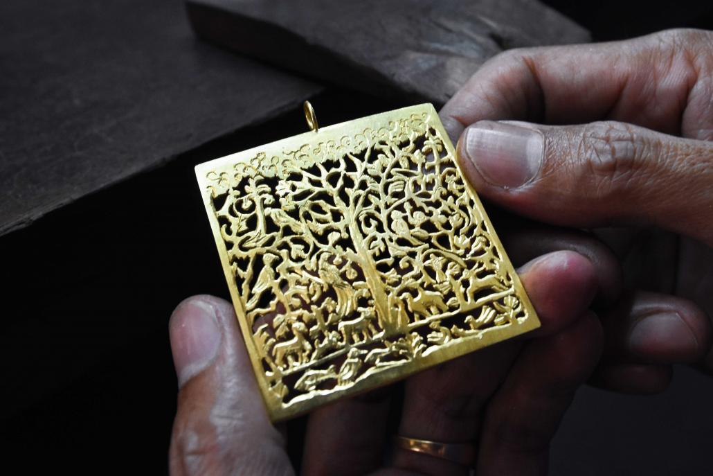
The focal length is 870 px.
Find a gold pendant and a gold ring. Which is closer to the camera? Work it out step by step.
Gold pendant: pixel (358, 256), depth ≈ 18.3 cm
Gold ring: pixel (439, 450), depth ≈ 20.5 cm
Compare the depths: 18.3 < 20.5
Closer: gold pendant
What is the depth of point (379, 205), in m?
0.189
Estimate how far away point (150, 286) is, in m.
0.239
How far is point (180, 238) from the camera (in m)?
0.243
